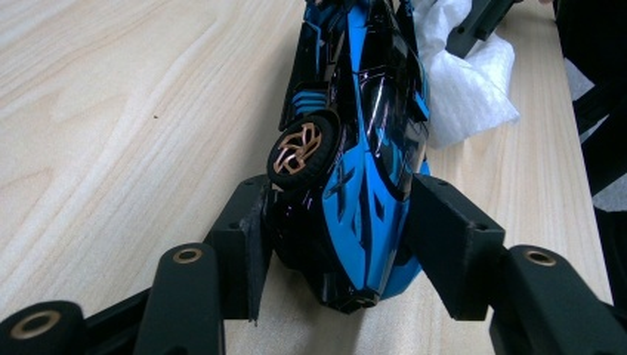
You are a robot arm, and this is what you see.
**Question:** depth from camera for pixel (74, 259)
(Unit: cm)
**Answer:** 10.3 cm

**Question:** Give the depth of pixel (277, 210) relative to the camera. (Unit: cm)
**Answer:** 8.2 cm

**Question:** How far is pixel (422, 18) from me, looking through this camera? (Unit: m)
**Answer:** 0.137 m

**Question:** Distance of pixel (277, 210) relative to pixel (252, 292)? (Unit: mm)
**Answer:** 21 mm

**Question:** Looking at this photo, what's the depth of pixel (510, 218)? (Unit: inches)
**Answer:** 6.0 in

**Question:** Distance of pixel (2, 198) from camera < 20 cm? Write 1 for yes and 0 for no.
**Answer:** 1

